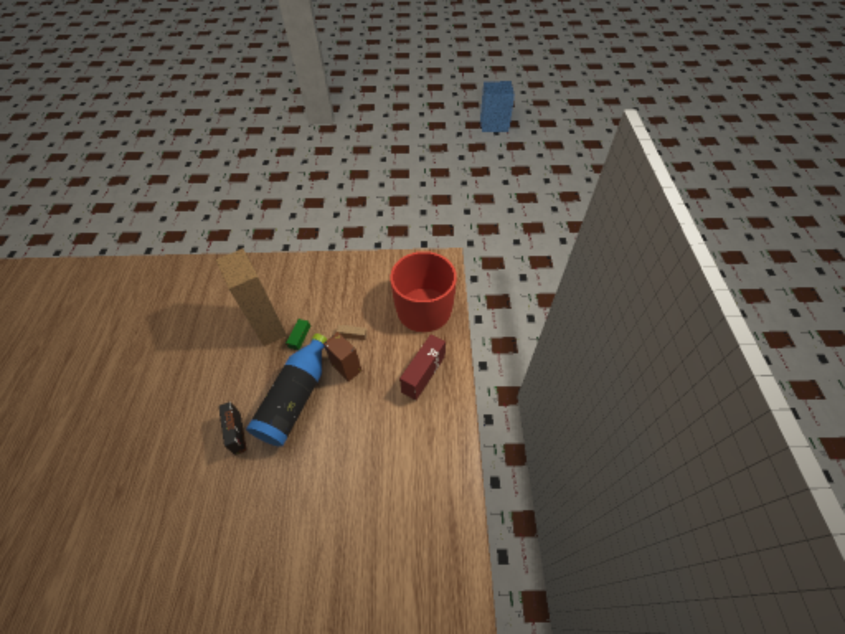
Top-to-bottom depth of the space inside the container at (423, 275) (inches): 4.2 inches
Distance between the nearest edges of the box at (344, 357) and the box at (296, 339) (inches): 3.0 inches
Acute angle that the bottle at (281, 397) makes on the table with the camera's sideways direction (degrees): 70°
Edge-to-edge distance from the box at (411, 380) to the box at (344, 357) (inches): 3.5 inches
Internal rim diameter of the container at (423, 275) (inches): 4.6 inches
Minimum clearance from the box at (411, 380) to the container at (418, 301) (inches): 1.5 inches
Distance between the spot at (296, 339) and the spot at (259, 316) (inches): 3.4 inches
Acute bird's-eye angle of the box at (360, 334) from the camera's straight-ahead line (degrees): 80°
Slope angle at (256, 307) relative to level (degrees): 90°
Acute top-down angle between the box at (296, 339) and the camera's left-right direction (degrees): 75°
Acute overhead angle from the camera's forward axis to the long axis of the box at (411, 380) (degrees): 33°
